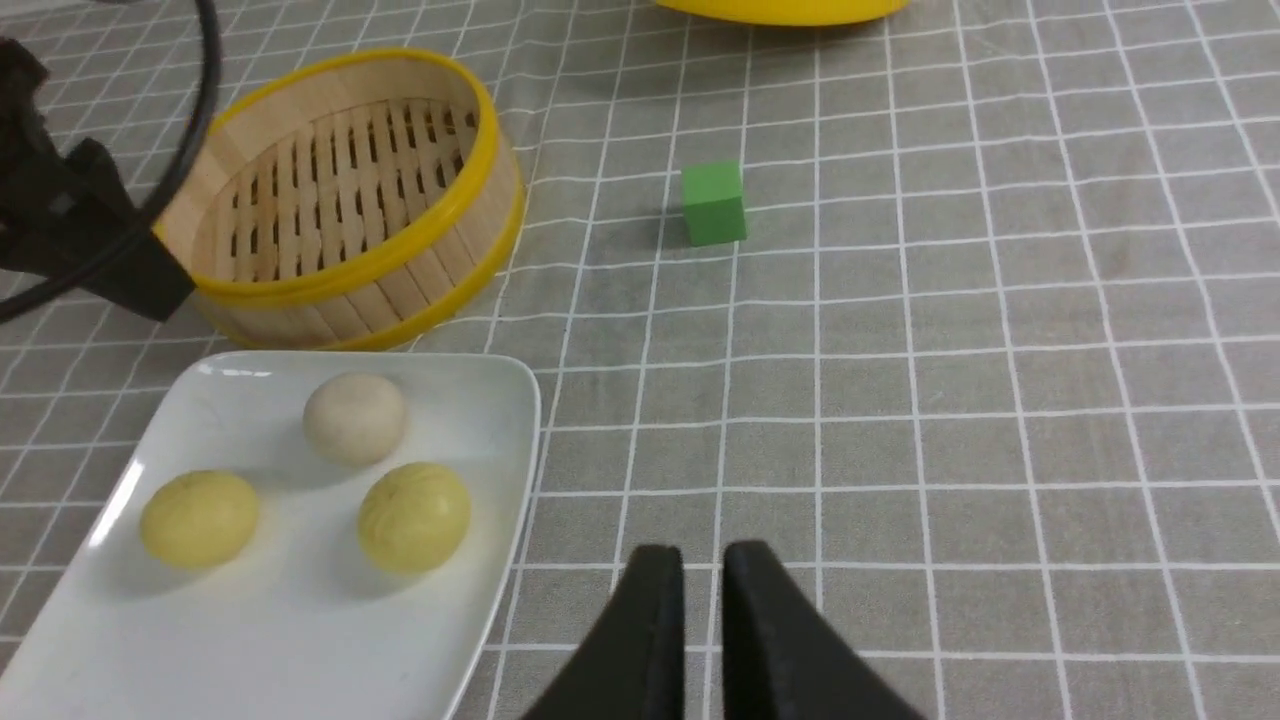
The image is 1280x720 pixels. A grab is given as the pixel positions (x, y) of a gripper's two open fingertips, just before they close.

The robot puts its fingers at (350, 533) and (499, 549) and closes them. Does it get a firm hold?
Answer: Yes

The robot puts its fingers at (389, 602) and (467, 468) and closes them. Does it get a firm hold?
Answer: Yes

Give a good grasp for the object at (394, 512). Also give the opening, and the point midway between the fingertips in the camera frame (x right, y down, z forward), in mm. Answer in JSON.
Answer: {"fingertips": [[361, 585], [487, 481]], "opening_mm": 78, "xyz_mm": [-117, 78, 458]}

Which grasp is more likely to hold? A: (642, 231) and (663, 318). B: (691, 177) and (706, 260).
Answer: B

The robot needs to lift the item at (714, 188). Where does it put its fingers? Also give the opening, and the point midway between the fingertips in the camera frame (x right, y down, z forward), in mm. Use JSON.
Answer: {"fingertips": [[673, 220], [763, 207]], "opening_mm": 56, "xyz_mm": [36, -101, 562]}

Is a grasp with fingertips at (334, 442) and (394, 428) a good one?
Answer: No

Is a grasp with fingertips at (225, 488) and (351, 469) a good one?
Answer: No

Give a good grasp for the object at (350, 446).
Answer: [[307, 472], [420, 390]]

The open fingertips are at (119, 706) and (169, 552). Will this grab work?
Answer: No

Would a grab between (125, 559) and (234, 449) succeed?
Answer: No

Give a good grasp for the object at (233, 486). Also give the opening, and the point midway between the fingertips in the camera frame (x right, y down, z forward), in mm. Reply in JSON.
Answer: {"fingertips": [[157, 588], [270, 475]], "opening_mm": 76, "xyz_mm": [-234, 81, 482]}

